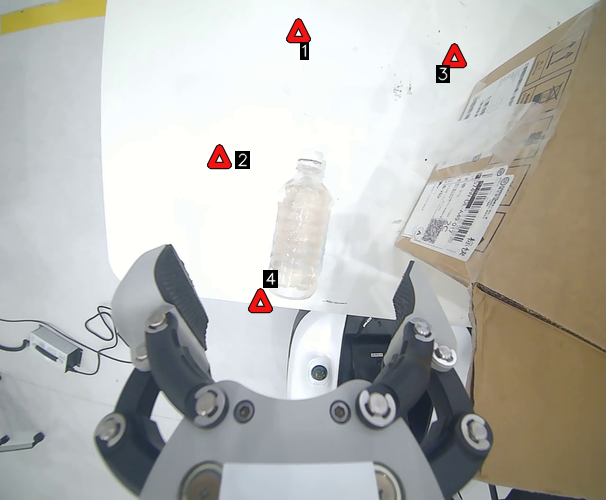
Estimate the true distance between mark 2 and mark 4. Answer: 21.6 centimetres
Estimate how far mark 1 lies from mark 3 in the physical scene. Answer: 20.0 centimetres
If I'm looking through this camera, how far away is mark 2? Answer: 30.6 centimetres
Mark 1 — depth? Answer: 26.8 centimetres
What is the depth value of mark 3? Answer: 26.3 centimetres
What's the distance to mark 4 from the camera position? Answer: 34.8 centimetres
